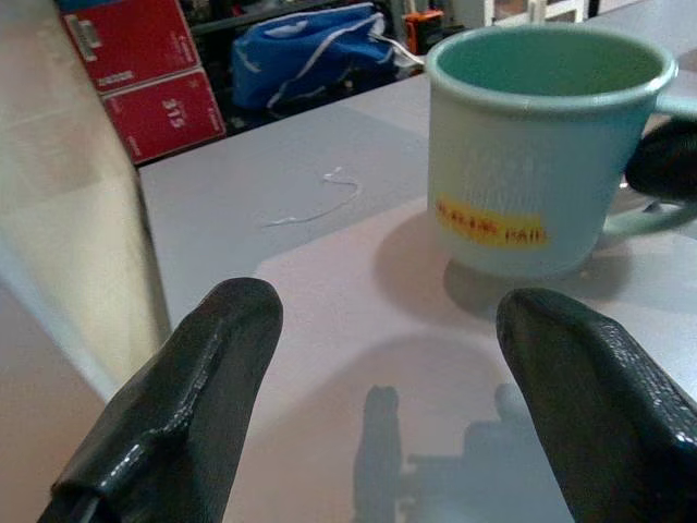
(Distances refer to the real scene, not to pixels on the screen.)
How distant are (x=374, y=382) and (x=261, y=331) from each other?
0.493 feet

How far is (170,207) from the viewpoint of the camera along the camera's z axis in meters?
0.469

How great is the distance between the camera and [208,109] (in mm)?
667

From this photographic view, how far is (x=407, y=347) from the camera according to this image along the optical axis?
24.5 cm

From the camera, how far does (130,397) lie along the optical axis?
2.39 inches

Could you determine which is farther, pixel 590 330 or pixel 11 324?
pixel 11 324

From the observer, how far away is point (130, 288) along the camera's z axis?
0.287 meters

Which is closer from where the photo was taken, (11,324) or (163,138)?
(11,324)

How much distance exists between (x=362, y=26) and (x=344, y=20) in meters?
0.032

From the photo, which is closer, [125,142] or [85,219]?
[85,219]

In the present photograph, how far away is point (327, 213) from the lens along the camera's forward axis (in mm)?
390

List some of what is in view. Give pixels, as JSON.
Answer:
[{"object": "mug", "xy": [545, 162]}]

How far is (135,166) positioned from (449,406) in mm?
612

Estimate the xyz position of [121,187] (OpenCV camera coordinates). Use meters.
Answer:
(-0.238, -0.077, 0.441)

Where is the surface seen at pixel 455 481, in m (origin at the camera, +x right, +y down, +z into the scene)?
(0.041, 0.090, 0.183)

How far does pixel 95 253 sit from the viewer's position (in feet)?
0.819

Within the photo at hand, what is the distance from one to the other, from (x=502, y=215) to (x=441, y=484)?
122mm

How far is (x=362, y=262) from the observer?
1.050 ft
